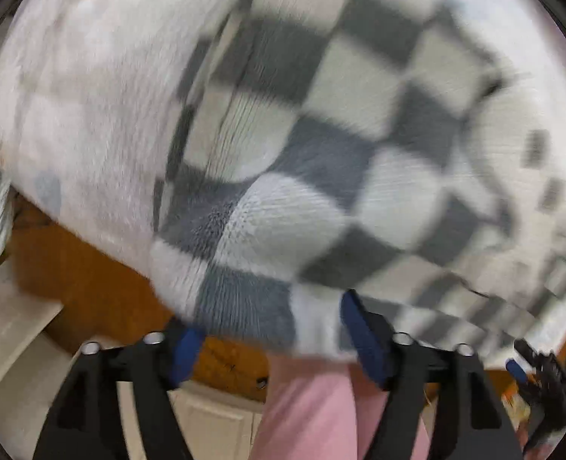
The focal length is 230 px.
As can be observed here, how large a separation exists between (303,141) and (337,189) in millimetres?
34

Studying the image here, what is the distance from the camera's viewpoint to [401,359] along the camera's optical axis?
0.215 feet

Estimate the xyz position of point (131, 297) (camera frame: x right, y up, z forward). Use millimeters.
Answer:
(-686, -307, 856)

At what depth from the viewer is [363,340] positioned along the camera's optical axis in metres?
0.089

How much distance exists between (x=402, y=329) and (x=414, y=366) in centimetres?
12.4

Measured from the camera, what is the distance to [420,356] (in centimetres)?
6.3

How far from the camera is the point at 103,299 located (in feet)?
2.819

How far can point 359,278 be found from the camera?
5.49 inches

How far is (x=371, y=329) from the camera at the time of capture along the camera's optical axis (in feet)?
0.282

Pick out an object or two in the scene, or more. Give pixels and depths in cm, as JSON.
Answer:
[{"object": "chunky-knit grey-and-white checkered sweater", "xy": [315, 171], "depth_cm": 12.8}]

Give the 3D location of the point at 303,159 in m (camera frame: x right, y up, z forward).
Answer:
(0.012, 0.040, 0.128)

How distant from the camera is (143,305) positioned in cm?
86.4

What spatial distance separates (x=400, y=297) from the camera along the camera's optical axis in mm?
149
